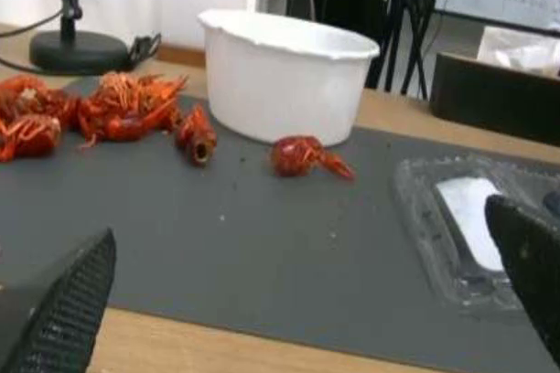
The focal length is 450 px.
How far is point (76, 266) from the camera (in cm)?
9.6
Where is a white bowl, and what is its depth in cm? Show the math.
Location: (286, 75)
Endpoints: (206, 66), (360, 94)
Size in pixels = sqrt((360 - 206)^2 + (94 - 66)^2) = 157 px
Real size ≈ 18.2 cm
Distance = focal length * real size / size in pixels = 450 * 18.2 / 157 = 52.2 cm
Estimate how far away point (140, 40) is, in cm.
75.4
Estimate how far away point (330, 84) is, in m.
0.486
